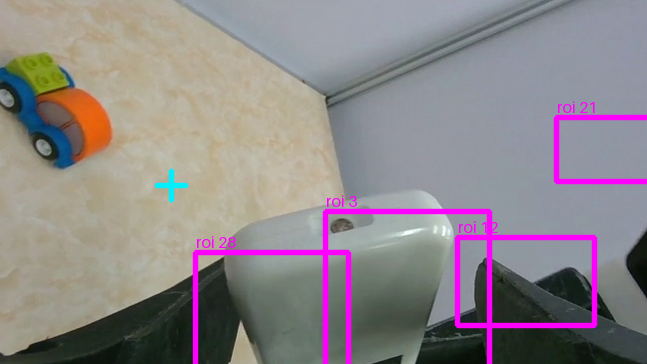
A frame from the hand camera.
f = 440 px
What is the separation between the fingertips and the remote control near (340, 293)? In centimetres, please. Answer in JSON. {"value_cm": 4.1}
